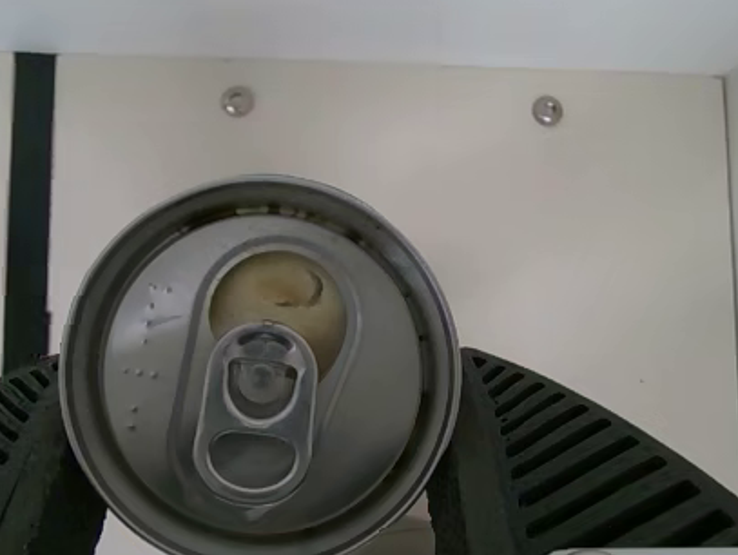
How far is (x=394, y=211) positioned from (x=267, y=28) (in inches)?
3.65

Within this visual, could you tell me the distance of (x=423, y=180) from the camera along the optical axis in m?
0.322

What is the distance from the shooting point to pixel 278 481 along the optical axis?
91 mm

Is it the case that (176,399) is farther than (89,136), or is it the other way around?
(89,136)

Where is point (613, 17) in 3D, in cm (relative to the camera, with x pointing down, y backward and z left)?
(-10.3, -29.5, -9.6)

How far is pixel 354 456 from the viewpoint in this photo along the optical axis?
0.318 ft

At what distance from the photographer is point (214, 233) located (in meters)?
0.100

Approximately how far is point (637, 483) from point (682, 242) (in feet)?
0.906

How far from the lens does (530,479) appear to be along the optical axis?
8.6 cm

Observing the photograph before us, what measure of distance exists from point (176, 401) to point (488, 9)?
239mm

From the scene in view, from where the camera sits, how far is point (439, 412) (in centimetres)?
9.9

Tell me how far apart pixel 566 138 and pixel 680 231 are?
6.7 centimetres

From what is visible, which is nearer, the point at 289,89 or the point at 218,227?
the point at 218,227

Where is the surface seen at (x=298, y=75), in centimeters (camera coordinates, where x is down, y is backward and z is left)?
(-9.0, -32.3, 3.2)

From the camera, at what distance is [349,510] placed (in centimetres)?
9.6

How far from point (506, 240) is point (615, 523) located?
251 mm

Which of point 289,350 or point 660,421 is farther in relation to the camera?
point 660,421

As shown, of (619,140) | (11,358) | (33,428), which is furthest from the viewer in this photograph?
(619,140)

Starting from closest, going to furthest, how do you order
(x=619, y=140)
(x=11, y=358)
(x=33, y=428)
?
(x=33, y=428) < (x=11, y=358) < (x=619, y=140)

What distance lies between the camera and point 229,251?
0.099 meters

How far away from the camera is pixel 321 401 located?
9.7 cm

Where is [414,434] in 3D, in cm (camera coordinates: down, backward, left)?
(2.2, -9.9, -0.6)

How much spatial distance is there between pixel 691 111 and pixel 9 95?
0.308m
